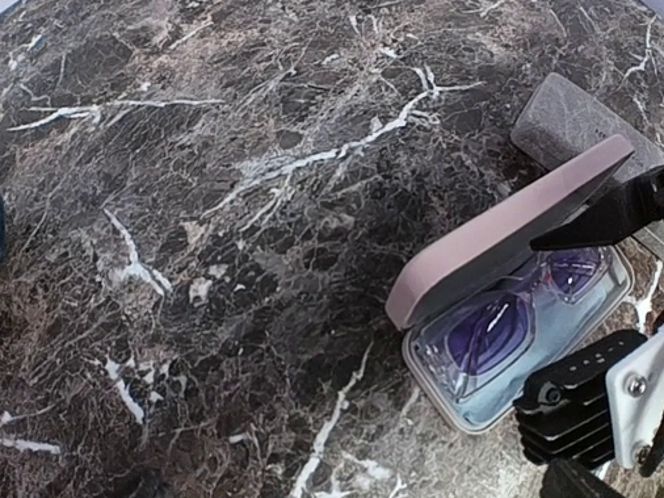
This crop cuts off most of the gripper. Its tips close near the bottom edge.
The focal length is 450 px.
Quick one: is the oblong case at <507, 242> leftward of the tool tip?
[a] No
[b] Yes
[a] No
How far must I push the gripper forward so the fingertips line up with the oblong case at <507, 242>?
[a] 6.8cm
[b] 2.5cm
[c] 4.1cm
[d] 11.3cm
[d] 11.3cm
